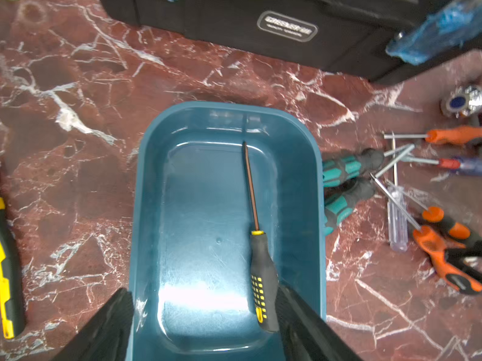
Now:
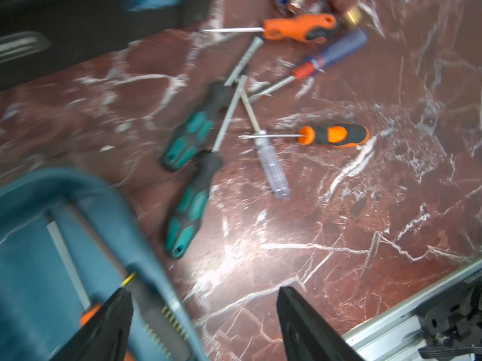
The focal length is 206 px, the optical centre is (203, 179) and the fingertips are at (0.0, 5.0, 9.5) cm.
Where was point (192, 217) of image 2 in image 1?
[337, 222]
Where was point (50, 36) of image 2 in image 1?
[315, 36]
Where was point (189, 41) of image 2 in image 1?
[372, 95]
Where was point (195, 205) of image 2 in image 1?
[342, 215]
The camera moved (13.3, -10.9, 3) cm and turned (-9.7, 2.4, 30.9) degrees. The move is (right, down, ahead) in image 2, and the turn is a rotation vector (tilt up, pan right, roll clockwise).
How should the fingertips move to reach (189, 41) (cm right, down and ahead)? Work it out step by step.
In image 1: (372, 95)
Lens distortion: small
Corrected for the turn = (372, 95) rotated by (9.7, -2.4, -30.9) degrees = (296, -28)
Parallax in x = 296 - 189 = 107 px
Pixels from centre = 296 - 203 = 93 px
Depth = (focal length * move right - pixels from centre * move ahead) / parallax = (206 * 13.3 - 93 * 3) / 107 = (2739.8 - 279) / 107 = 2460.8 / 107 = 23.0 cm
Right of the camera ≈ -1.6 cm
Down from the camera ≈ -14.5 cm
From the fingertips = (right, down, depth) - fingertips = (-1.6, -14.5, 23.0) - (0.0, 5.0, 9.5) = (-1.6, -19.5, 13.5) cm
Between the fingers? no
